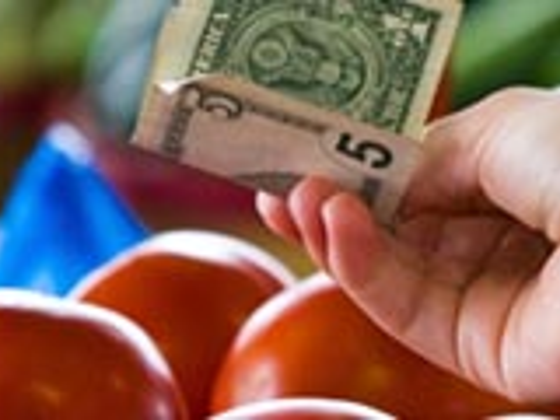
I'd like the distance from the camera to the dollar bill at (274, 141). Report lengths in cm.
100.8 cm
